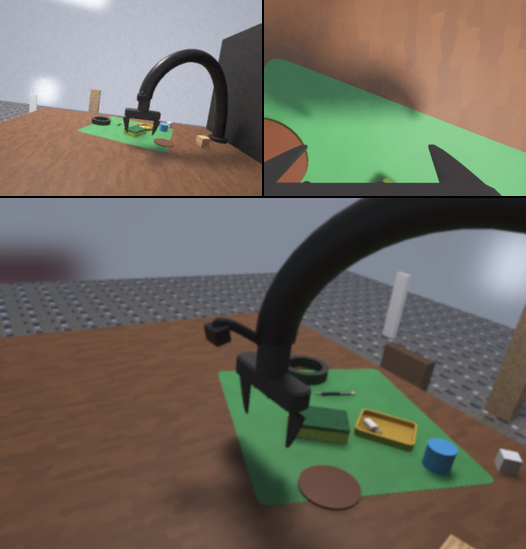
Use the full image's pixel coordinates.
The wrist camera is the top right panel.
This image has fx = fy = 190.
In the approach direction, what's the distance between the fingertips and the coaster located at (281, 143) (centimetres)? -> 3.6 centimetres in the pointing direction.
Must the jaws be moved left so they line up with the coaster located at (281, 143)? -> yes
